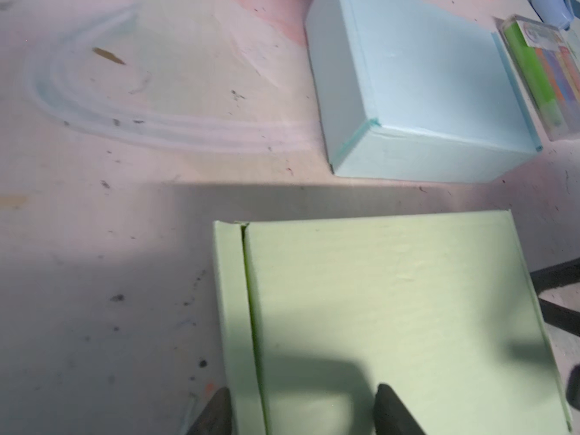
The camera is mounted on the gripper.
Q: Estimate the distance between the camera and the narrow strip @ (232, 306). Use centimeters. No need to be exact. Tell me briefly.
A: Roughly 9 centimeters from the viewpoint.
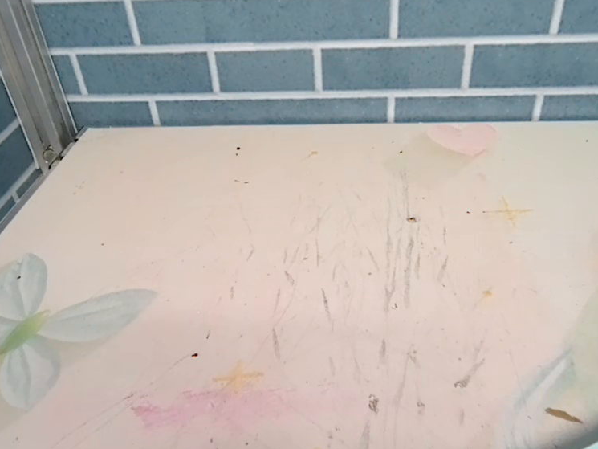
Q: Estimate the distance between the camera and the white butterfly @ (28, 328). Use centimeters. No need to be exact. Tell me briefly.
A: Roughly 30 centimeters from the viewpoint.
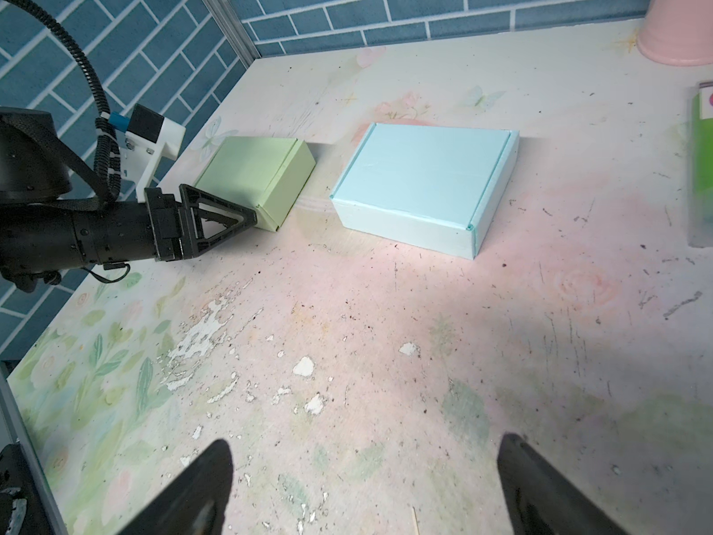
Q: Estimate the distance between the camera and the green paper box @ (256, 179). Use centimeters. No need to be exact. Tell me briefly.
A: Roughly 38 centimeters from the viewpoint.
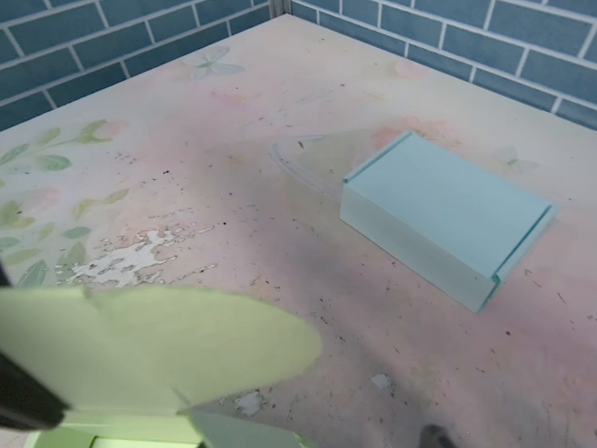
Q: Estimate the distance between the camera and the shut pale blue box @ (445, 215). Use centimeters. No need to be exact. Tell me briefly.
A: Roughly 28 centimeters from the viewpoint.
